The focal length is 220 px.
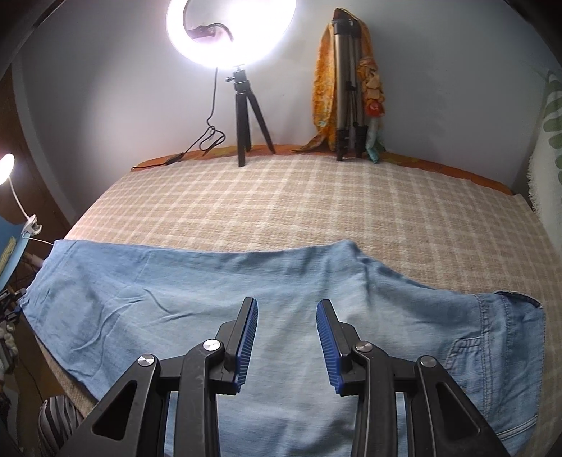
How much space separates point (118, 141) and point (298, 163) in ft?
2.353

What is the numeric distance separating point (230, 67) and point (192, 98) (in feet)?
0.589

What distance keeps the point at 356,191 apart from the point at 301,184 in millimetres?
94

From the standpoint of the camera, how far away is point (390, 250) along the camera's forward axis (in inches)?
9.86

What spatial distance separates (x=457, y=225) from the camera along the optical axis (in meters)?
0.269

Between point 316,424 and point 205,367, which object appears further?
point 316,424

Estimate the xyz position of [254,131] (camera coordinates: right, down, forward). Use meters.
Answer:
(-0.066, -0.237, 0.501)

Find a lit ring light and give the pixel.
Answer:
(234,27)

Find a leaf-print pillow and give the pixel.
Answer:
[551,158]

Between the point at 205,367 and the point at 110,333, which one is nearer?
the point at 205,367

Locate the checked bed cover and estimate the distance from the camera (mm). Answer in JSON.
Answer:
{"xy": [318, 205], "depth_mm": 329}

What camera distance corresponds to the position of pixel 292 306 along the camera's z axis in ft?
0.651

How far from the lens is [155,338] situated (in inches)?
7.16

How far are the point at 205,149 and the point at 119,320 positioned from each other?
1.598 feet

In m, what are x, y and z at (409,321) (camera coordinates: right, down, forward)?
(0.120, 0.084, 0.168)

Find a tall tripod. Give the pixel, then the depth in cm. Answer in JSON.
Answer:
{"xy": [348, 104], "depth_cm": 36.7}

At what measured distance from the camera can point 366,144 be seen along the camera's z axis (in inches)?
16.07

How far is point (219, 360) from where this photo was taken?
0.221 feet

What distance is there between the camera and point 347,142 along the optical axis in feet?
1.352

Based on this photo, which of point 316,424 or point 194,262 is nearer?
point 316,424

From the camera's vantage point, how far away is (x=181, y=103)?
0.491m
